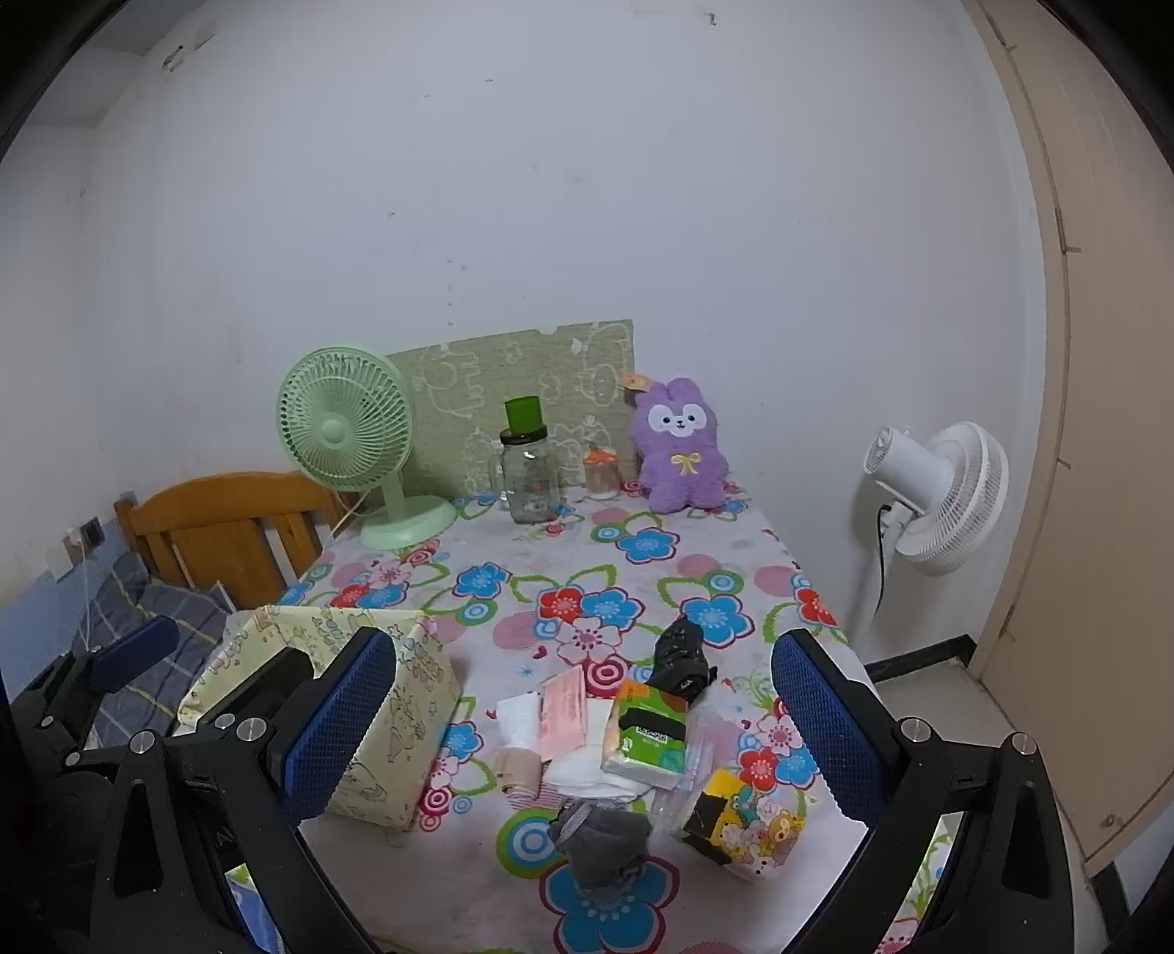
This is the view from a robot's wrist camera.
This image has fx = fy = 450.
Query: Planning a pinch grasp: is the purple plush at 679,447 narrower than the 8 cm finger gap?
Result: no
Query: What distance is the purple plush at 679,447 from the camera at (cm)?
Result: Around 64.8 cm.
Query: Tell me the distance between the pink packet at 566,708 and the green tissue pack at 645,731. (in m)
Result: Just about 0.085 m.
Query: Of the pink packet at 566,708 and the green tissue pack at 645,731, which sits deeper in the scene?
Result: The pink packet, by depth.
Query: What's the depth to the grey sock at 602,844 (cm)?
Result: Its depth is about 20.8 cm.
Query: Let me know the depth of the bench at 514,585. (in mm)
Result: Close to 532 mm.
